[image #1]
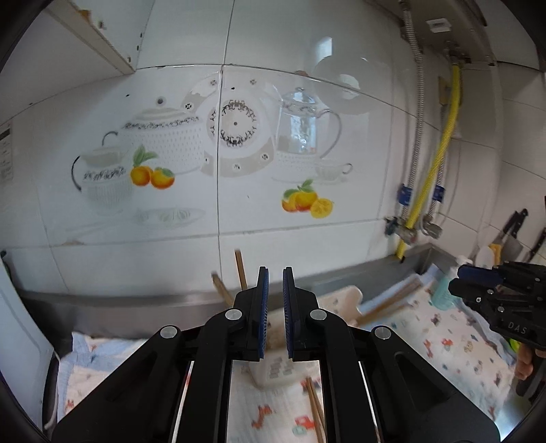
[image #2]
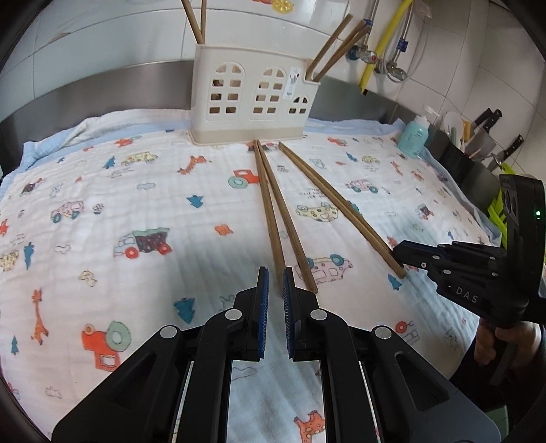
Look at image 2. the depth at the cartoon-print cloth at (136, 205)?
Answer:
~0.172 metres
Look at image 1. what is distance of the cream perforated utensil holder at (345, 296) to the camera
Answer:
~0.330 metres
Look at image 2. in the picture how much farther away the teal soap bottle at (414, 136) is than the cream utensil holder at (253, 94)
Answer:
~0.197 metres
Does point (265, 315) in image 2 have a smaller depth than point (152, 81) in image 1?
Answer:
Yes
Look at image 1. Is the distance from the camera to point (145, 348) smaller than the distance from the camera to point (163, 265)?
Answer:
Yes
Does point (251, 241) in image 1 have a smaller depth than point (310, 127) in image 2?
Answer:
Yes
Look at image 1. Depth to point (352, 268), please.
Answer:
~0.441 metres
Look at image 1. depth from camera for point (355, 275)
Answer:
~0.431 metres
